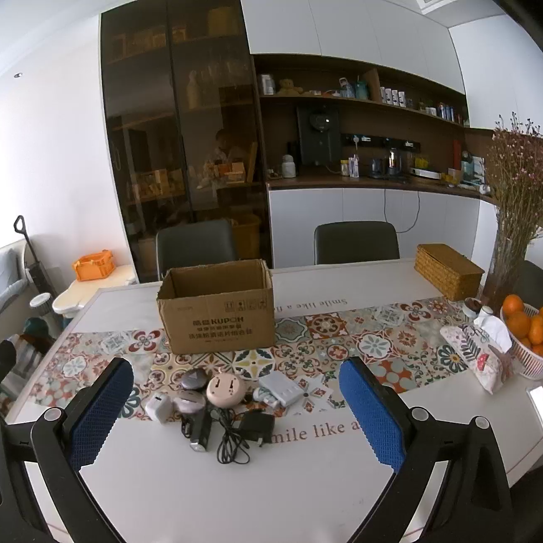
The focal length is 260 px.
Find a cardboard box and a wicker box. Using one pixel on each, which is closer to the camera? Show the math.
Cardboard box: pixel (212, 308), depth: about 49.5 cm
Wicker box: pixel (451, 272), depth: about 56.6 cm
Compare the depths: 49.5 < 56.6
Closer: cardboard box
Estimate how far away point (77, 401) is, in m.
0.07
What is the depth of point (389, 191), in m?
1.13
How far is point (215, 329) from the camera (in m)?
0.52
